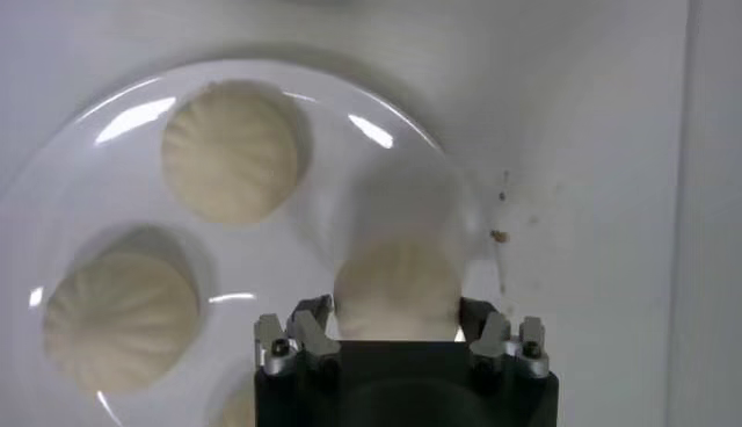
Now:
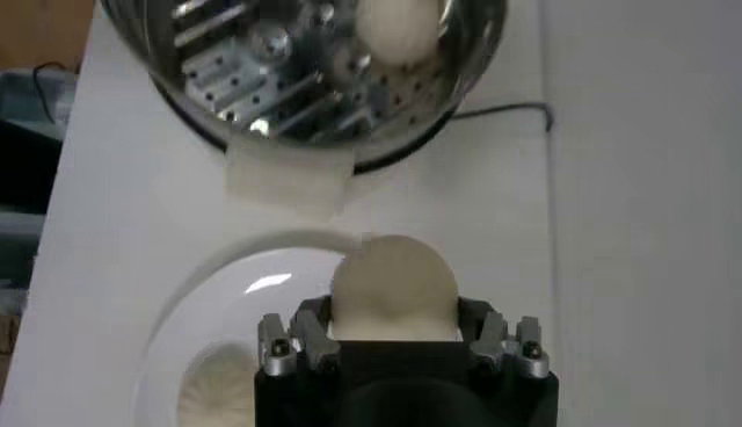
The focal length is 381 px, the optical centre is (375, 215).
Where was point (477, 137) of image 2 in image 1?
out of view
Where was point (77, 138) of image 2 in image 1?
out of view
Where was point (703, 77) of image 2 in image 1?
out of view
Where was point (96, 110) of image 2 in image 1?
out of view
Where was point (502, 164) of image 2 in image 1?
out of view
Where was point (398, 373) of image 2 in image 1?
on the gripper
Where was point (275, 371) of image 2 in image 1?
on the gripper
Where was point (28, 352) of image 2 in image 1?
out of view
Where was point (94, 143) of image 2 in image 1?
out of view
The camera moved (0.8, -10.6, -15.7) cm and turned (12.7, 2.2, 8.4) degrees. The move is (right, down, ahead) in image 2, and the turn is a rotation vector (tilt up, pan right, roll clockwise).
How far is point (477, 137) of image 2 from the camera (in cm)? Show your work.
Match in image 1: out of view, so can't triangulate
Depth ≈ 55.6 cm
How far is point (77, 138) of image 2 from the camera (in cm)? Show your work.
Match in image 1: out of view, so can't triangulate
Depth ≈ 45.7 cm
